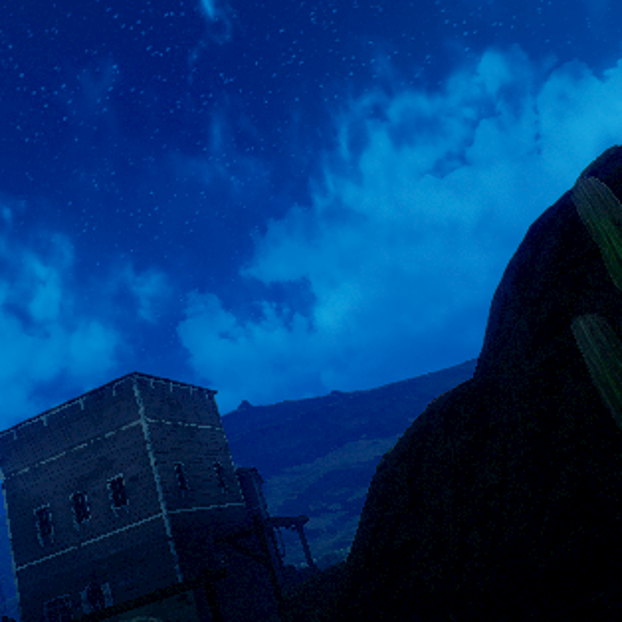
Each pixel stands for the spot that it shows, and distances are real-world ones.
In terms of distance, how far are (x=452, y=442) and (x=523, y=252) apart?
16.5ft

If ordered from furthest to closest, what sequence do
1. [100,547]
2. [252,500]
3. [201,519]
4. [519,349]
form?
[252,500]
[201,519]
[100,547]
[519,349]

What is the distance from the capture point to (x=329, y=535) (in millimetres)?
82694

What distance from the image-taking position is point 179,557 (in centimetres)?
2608

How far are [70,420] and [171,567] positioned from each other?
8.12m

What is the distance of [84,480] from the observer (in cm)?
2794

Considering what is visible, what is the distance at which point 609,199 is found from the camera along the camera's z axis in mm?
5708

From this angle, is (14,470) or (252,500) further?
(252,500)

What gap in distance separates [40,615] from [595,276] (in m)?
27.3

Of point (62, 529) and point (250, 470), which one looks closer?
point (62, 529)

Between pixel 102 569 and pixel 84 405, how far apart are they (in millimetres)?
6991

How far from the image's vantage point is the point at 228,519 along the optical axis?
3148 cm

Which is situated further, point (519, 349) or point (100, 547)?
point (100, 547)

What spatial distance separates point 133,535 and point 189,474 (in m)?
3.84

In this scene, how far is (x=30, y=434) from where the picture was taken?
1155 inches

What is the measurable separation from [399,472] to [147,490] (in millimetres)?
16840

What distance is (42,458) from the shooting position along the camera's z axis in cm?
2884

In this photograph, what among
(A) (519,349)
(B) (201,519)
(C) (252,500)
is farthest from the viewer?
(C) (252,500)

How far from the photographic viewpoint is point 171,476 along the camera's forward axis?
91.8ft

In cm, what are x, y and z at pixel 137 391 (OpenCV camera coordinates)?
(-786, 357, 2808)

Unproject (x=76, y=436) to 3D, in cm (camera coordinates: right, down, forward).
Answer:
(-1082, 572, 2855)

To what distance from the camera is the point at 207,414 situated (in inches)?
1335

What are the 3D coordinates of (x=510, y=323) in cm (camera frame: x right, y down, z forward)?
(400, 23, 1343)
